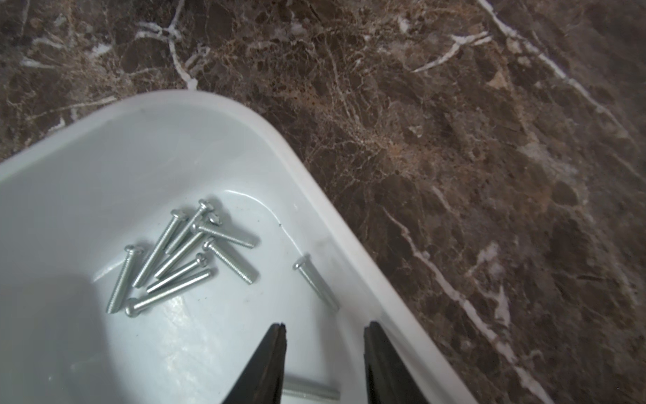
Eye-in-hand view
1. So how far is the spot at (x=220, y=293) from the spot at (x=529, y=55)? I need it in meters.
Around 0.26 m.
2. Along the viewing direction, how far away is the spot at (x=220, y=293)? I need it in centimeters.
Around 13 cm.
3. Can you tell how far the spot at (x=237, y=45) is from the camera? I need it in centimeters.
Around 17 cm.
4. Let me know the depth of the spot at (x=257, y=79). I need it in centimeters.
Around 16 cm.
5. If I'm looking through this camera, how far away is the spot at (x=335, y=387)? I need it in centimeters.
Around 12 cm.
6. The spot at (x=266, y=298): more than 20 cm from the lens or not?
Nope.
